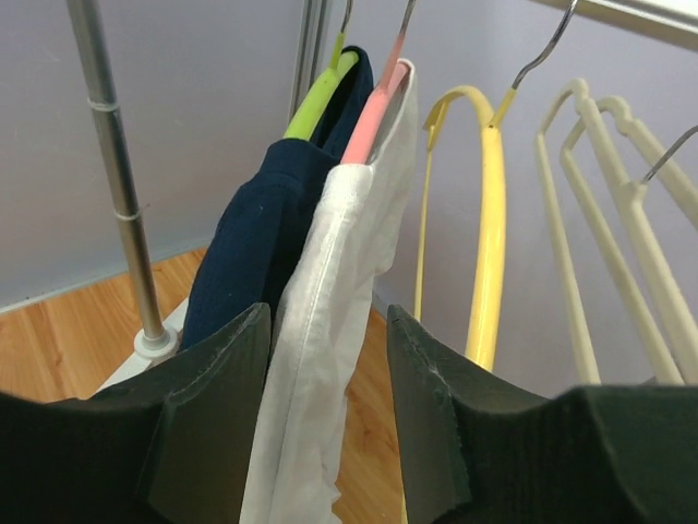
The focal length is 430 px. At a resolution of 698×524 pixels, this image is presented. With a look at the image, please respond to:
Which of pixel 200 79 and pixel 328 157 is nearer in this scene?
pixel 328 157

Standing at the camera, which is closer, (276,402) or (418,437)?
(418,437)

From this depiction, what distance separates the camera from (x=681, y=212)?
1.266 ft

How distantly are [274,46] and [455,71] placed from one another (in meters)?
0.297

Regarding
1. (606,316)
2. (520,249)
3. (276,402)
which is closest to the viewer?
(276,402)

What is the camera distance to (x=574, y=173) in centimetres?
44.7

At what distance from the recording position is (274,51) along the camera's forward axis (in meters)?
0.655

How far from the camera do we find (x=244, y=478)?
0.369ft

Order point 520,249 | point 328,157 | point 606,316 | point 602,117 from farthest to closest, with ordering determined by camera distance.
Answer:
point 520,249 → point 606,316 → point 602,117 → point 328,157

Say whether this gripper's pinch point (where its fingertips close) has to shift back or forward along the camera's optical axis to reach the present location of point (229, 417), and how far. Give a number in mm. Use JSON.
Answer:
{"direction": "back", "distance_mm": 52}

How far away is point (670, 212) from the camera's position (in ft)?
1.284

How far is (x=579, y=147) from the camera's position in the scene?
0.435 m

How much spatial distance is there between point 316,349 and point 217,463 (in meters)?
0.077

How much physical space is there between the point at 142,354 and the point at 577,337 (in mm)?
555

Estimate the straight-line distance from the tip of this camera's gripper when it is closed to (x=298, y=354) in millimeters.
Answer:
22

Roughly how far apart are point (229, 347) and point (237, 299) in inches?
2.46

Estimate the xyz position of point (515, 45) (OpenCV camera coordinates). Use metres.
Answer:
(0.182, -0.230, 0.451)

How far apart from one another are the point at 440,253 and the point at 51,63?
0.547 metres

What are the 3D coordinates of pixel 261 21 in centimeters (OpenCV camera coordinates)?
(-12.3, -34.4, 60.9)

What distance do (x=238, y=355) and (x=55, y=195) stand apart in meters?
0.621

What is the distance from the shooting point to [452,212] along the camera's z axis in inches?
23.32

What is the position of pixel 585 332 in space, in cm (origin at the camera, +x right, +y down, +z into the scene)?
(27.9, 8.5, 49.1)

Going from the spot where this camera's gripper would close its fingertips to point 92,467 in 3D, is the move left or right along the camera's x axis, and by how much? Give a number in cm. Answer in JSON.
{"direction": "left", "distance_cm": 2.4}

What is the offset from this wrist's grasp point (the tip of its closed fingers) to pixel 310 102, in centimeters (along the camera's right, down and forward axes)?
(-1.1, -9.9, 6.4)

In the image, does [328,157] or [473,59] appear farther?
[473,59]

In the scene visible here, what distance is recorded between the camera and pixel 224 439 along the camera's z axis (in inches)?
3.65

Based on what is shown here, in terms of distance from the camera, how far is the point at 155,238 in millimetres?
734
